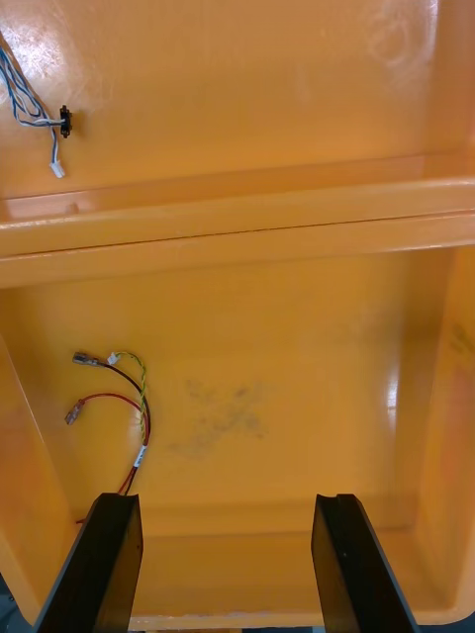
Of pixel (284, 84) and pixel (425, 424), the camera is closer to pixel (284, 84).
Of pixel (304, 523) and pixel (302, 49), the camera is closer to pixel (302, 49).
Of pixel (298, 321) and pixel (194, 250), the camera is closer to pixel (194, 250).
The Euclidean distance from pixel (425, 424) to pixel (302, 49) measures 263 mm.
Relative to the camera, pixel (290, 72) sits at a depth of 199 mm.
